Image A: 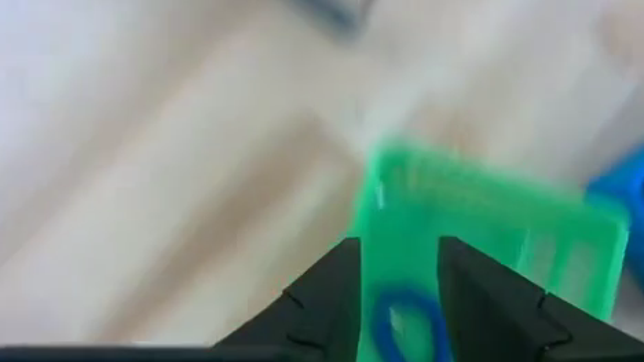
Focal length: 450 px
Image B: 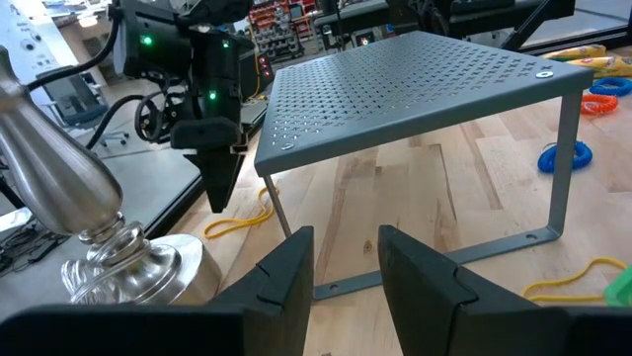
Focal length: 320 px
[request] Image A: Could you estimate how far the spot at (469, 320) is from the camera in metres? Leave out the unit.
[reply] 0.082
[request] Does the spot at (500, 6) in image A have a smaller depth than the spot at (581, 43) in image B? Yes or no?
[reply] yes
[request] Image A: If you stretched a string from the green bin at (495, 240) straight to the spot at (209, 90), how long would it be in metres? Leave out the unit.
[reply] 0.159
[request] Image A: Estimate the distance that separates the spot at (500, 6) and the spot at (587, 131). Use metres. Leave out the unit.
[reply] 0.083
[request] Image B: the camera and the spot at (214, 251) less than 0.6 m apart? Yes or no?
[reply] yes
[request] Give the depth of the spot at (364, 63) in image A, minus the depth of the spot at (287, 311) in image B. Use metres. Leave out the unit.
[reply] 0.162
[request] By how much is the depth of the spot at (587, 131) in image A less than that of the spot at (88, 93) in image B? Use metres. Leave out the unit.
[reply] 3.356
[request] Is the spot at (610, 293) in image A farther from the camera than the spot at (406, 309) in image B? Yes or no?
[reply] yes
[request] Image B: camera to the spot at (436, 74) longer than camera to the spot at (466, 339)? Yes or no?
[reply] yes
